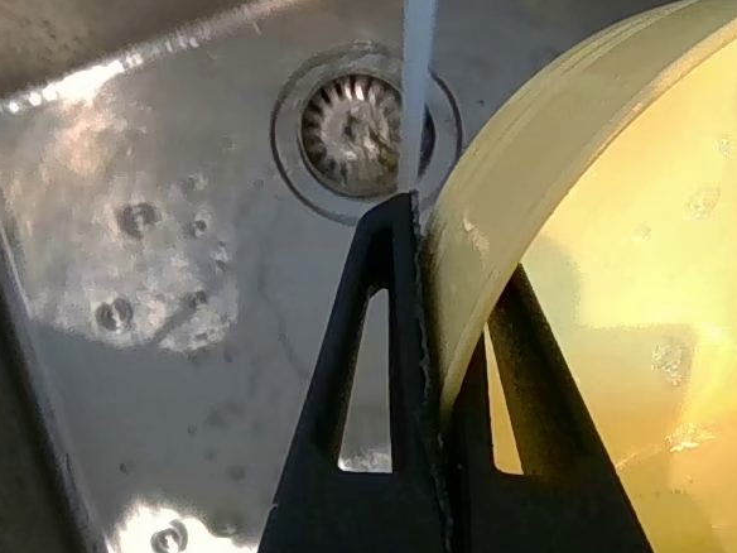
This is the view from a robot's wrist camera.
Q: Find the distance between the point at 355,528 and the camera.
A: Approx. 3.1 in.
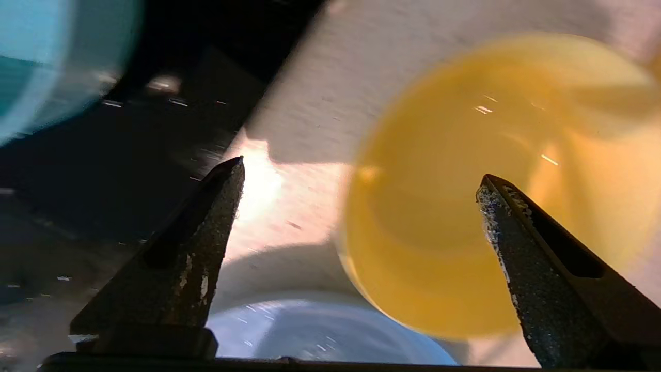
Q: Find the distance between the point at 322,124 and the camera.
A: Approx. 6.0 in.
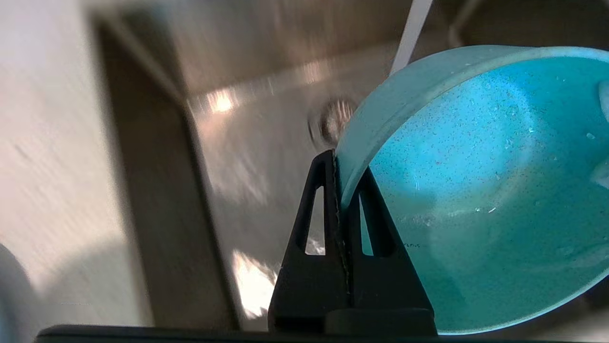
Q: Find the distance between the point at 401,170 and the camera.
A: Approx. 6.0 in.
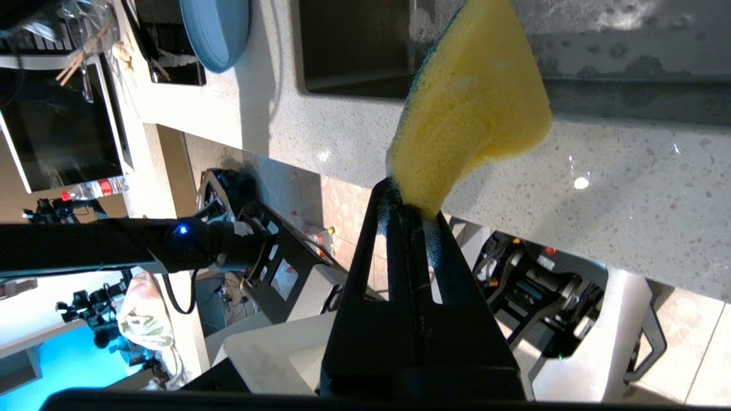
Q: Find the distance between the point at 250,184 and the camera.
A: Approx. 99.9 in.
